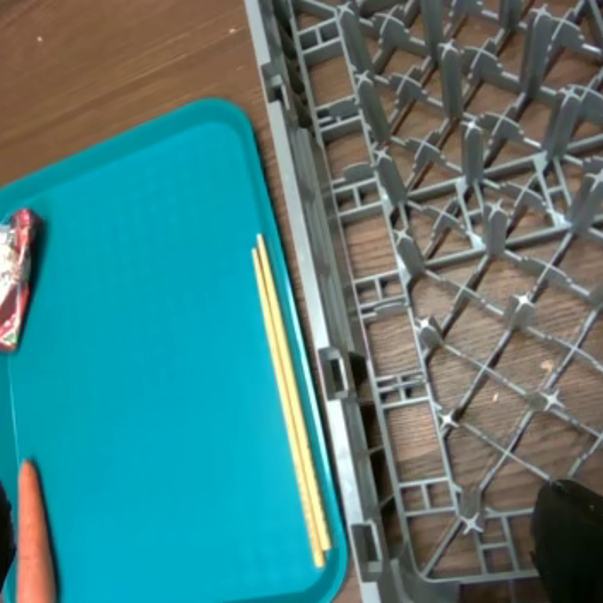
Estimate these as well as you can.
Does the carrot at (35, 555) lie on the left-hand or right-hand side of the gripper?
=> Left
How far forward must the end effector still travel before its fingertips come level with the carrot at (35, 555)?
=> 25.4 cm
